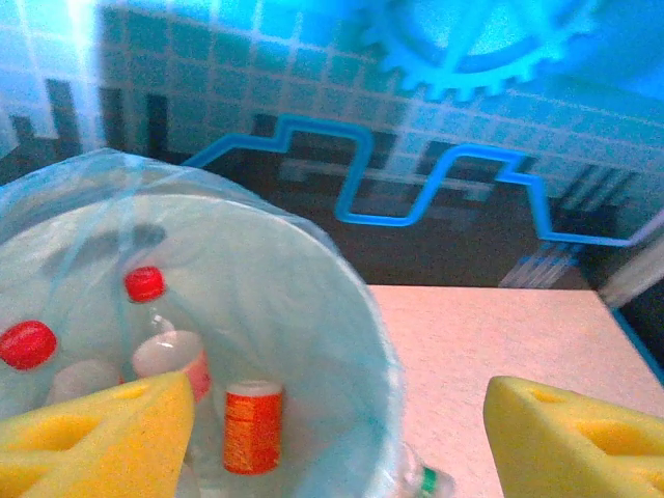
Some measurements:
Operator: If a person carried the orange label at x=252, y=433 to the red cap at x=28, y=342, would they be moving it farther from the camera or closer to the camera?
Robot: closer
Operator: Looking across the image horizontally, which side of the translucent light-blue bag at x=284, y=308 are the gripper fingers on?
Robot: right
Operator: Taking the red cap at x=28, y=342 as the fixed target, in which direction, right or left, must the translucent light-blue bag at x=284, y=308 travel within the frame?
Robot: left
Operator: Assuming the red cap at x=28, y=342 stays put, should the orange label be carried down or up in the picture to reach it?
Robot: up
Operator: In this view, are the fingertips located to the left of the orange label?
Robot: no
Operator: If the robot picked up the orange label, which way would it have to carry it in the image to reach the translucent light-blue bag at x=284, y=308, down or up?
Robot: up
